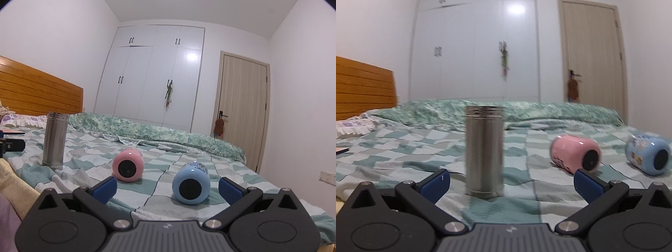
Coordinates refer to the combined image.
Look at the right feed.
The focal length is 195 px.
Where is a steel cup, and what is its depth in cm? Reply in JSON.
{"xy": [484, 151], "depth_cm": 28.6}
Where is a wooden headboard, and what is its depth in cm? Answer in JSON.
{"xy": [349, 86], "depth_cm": 118.9}
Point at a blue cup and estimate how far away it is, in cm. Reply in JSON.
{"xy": [648, 154], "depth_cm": 33.1}
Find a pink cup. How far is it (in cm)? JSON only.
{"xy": [576, 155], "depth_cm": 37.3}
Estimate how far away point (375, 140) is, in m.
0.734
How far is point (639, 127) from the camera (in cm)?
214.0
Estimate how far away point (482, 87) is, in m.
2.389
